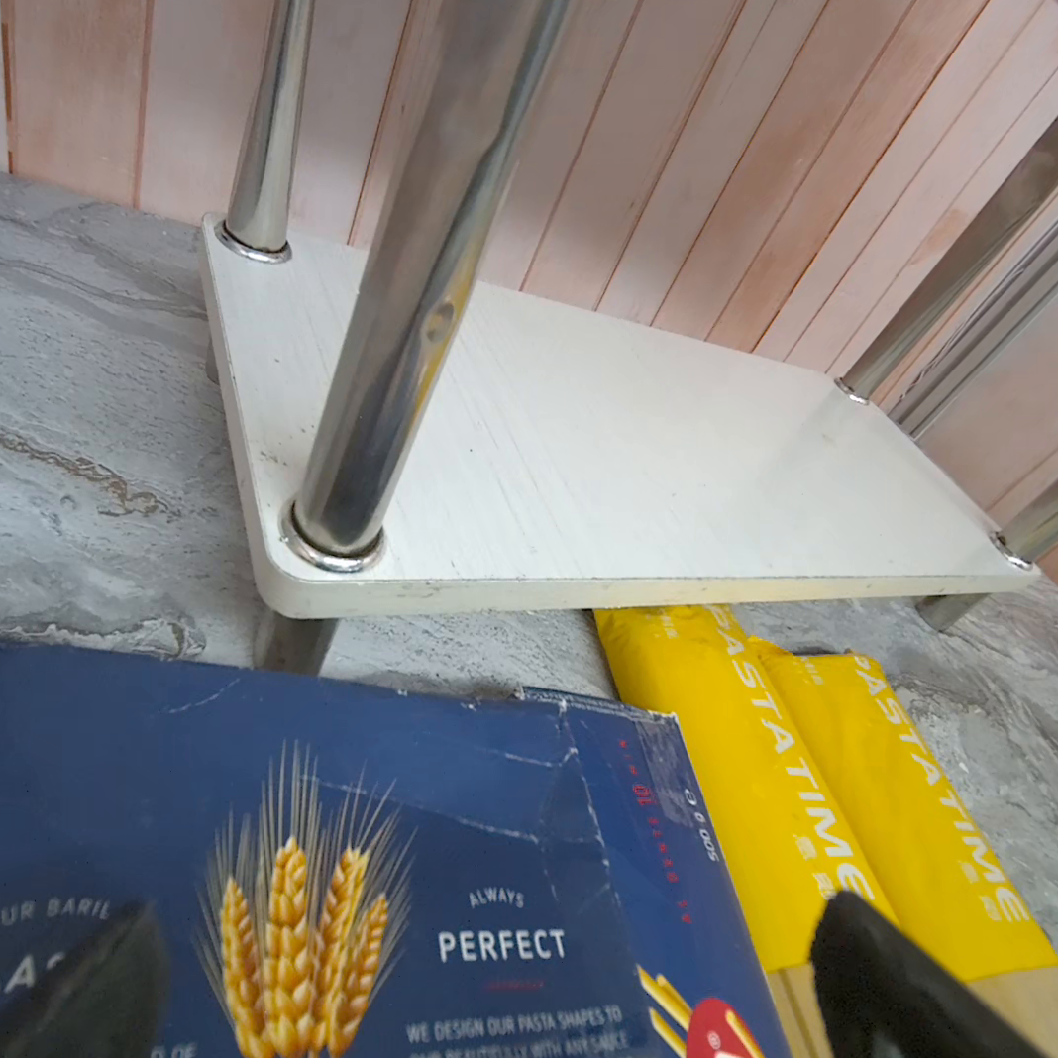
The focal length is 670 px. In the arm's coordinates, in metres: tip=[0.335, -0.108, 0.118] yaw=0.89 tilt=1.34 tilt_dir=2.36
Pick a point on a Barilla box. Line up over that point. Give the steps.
Barilla box: pixel (437, 893)
Going straight down, the gripper lands at: (414, 1004)
Gap right in the image ≈ 0.003 m
Gap up in the image ≈ 0.018 m
Image right, in the arm's axes = (cos(yaw), sin(yaw)) = (cos(0.89), sin(0.89)) = (0.629, 0.777)
Image up, in the arm's axes = (-sin(yaw), cos(yaw)) = (-0.777, 0.629)
Move = gap right · image right + gap up · image up = 0.003 · (0.629, 0.777) + 0.018 · (-0.777, 0.629) = (-0.012, 0.014) m
Target = tip + move = (0.335, -0.108) + (-0.012, 0.014) = (0.323, -0.094) m
Length of the move = √((-0.012)² + 0.014²) = 0.018 m
Lined up already (within 0.02 m)? 0.018 < 0.02, so yes
